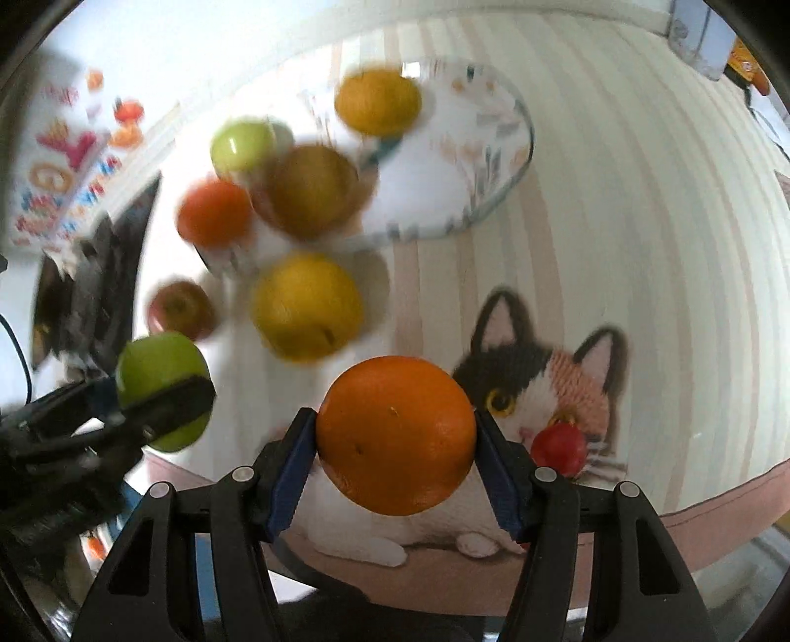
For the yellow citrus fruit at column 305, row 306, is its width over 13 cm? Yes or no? no
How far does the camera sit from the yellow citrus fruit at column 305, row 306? 134 mm or so.
